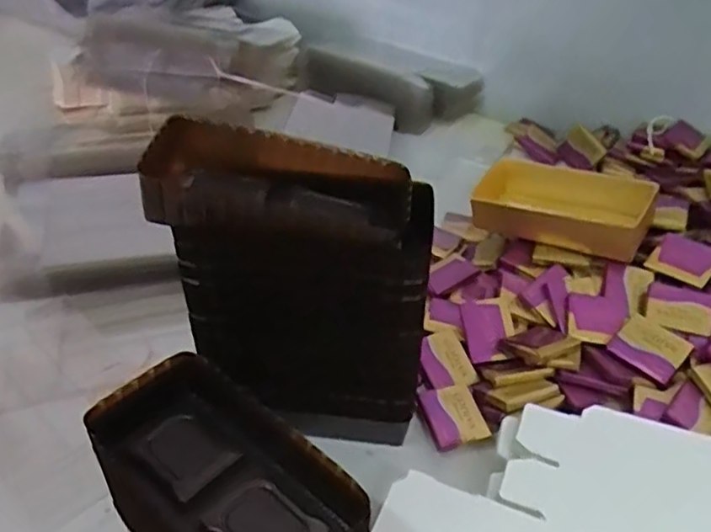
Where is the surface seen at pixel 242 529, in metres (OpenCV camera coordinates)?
(-0.044, 0.101, 0.252)

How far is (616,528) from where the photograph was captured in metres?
0.297

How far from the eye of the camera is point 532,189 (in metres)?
0.495

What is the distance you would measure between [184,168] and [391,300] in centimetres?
11.4

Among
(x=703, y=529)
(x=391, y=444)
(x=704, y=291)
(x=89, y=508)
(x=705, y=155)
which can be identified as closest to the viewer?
(x=703, y=529)

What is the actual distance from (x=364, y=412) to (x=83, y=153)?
315 mm

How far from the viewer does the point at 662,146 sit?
54.7cm

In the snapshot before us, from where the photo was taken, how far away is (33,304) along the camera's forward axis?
44.7cm

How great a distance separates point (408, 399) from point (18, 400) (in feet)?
0.761

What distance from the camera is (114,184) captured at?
48.2 centimetres

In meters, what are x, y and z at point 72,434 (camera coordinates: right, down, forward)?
(-0.158, 0.094, 0.365)

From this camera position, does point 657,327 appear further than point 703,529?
Yes

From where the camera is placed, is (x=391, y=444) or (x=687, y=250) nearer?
(x=391, y=444)

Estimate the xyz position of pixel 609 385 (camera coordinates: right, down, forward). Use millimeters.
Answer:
(147, 69, 380)

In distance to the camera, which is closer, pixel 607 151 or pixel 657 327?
pixel 657 327

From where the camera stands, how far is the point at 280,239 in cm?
28.0

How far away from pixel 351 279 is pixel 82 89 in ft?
1.453

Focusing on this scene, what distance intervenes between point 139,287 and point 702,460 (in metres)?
0.357

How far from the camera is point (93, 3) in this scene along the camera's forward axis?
2.335ft

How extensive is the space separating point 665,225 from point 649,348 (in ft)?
0.385

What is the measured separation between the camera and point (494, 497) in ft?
1.024

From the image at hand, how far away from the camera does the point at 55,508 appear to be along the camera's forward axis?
0.335 meters

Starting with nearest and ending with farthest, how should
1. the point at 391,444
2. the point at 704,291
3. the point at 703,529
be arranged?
the point at 703,529 < the point at 391,444 < the point at 704,291
